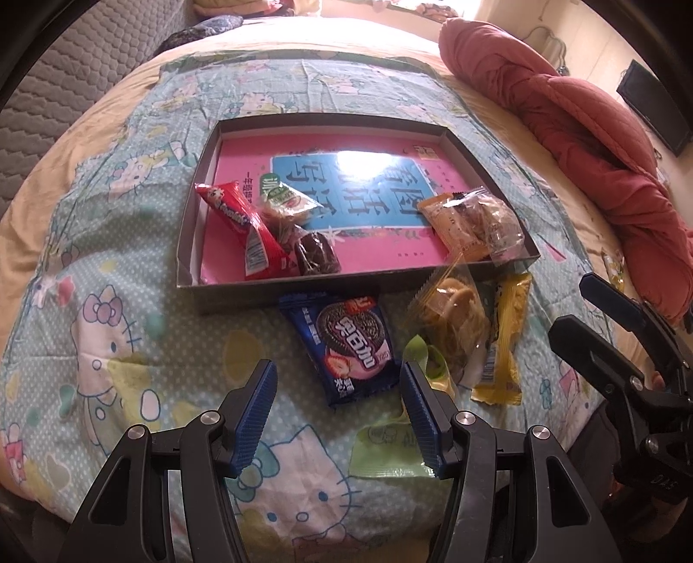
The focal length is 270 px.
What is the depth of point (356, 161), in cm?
26.5
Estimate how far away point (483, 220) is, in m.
0.196
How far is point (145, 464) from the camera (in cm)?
4.9
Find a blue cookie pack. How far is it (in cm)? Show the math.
Pixel: (345, 337)
Edges: (324, 292), (361, 397)
Span in the image = √((361 - 324)² + (397 - 292)²) = 111 px
True span ≈ 6.8 cm
Distance from the camera = focal length × true span / span in the image = 270 × 6.8 / 111 = 16.5 cm
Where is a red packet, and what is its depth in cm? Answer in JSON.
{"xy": [265, 259], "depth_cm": 16.5}
